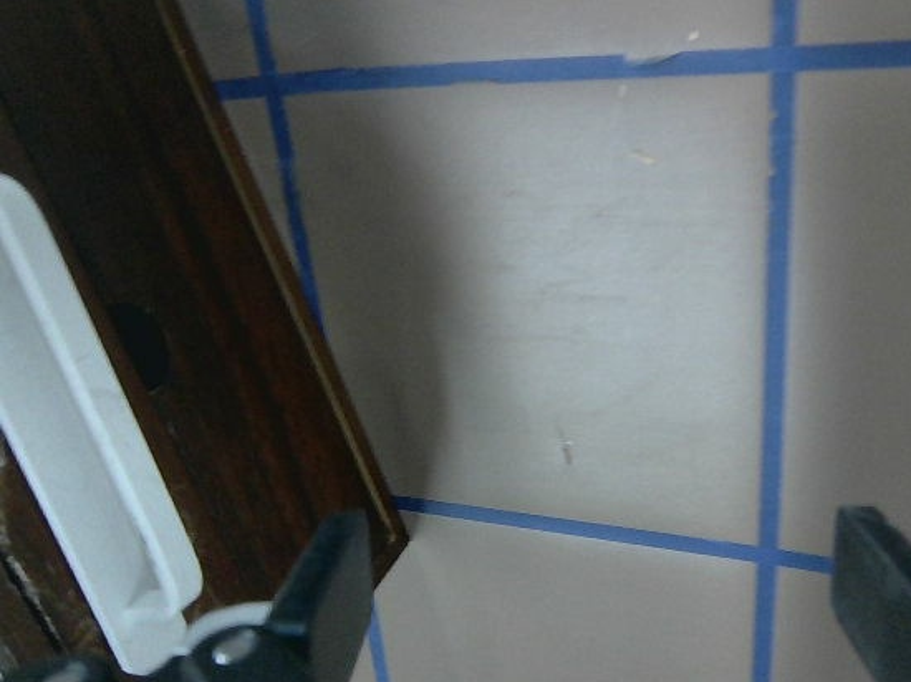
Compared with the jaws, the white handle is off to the left.
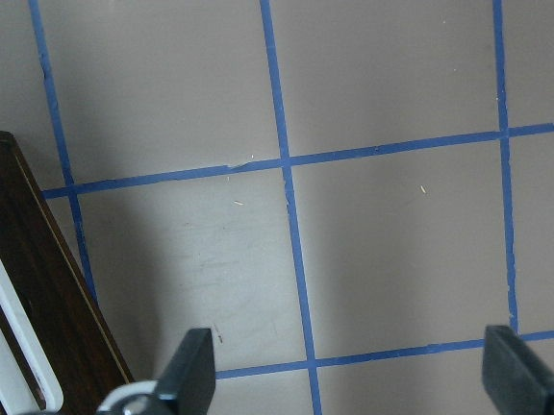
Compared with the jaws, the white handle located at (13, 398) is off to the left.
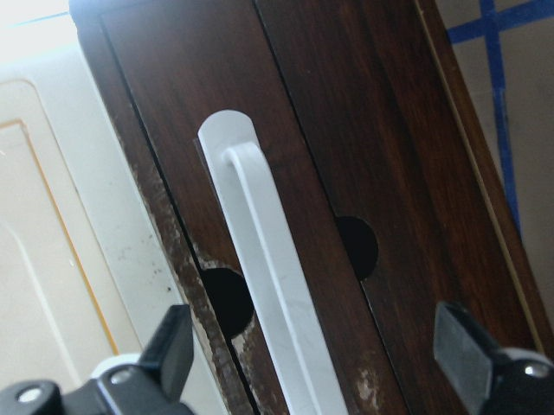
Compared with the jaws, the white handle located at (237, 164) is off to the left.
